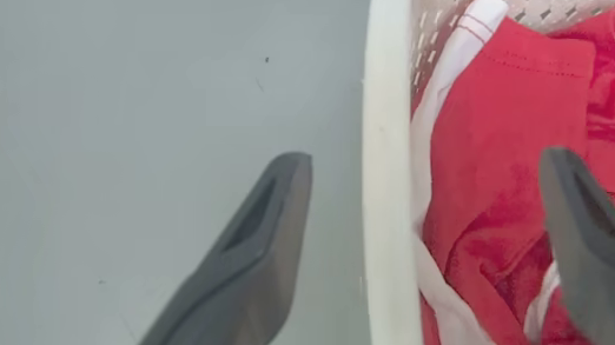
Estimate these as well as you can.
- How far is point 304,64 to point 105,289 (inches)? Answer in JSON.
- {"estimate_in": 4.9}
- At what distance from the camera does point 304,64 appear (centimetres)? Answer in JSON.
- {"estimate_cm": 27.4}
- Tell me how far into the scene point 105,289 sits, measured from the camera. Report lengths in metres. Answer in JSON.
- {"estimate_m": 0.256}
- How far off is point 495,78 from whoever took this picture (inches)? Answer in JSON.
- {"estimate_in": 8.8}
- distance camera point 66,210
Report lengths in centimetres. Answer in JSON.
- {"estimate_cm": 26.3}
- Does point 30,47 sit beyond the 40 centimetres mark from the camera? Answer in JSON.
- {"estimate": false}
